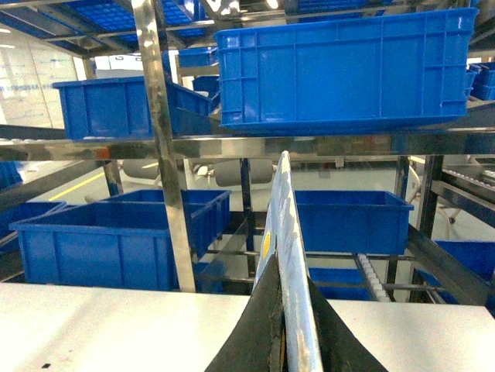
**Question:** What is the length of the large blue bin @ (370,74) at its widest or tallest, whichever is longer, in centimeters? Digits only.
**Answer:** 39.8

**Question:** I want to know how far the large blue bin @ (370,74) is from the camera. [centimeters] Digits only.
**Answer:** 50.7

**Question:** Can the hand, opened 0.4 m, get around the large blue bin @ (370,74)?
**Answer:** Yep.

